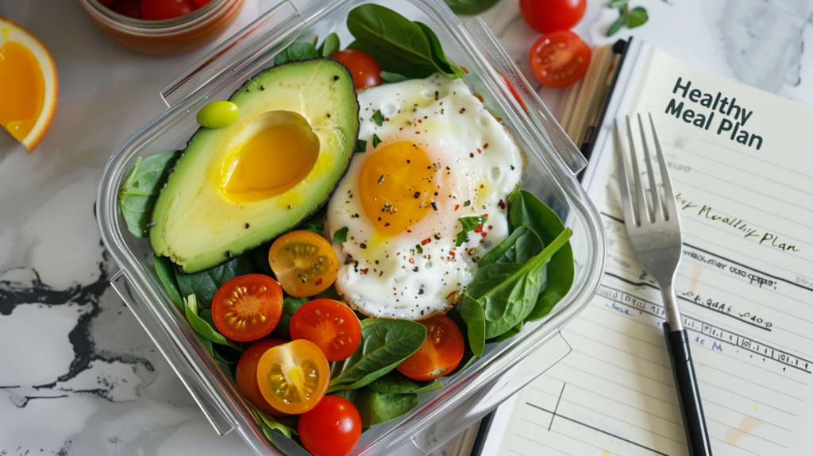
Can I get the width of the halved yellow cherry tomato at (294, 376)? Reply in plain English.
Around 2.8 centimetres, I'd say.

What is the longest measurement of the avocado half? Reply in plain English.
About 9.9 centimetres.

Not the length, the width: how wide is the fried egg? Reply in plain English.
Roughly 6.9 centimetres.

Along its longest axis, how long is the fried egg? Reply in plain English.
About 10.2 centimetres.

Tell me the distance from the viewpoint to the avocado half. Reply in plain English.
The avocado half sits about 27.8 centimetres away.

